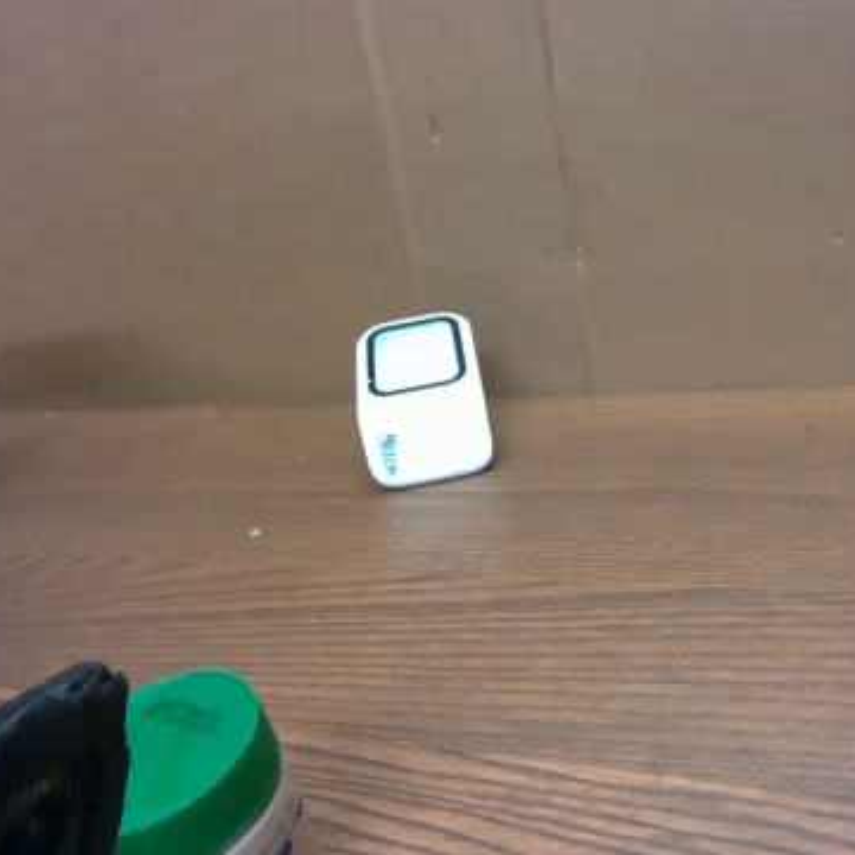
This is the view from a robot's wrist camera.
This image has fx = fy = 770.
Operator: What is the full left/right, up/down, forward/back move of the jaws toward the green-lidded jar?
[A] left by 9.3cm, down by 12.3cm and forward by 8.5cm [B] right by 9.3cm, up by 12.3cm and forward by 8.5cm [C] left by 9.3cm, up by 12.3cm and forward by 8.5cm [D] right by 9.3cm, down by 12.3cm and forward by 8.5cm
Robot: [A]
